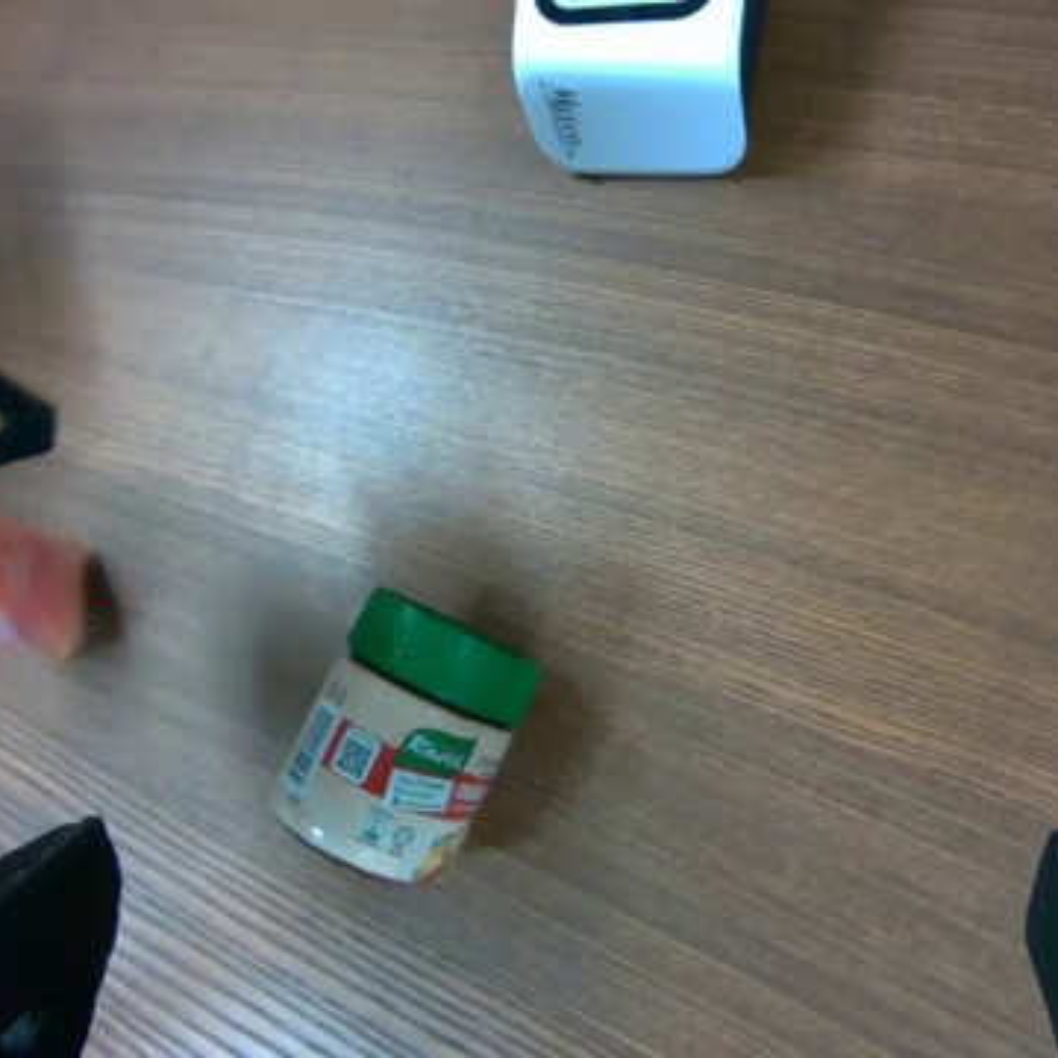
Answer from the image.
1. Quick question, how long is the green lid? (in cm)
~6.3 cm
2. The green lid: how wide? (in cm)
~2.4 cm
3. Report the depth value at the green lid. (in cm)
~30.3 cm
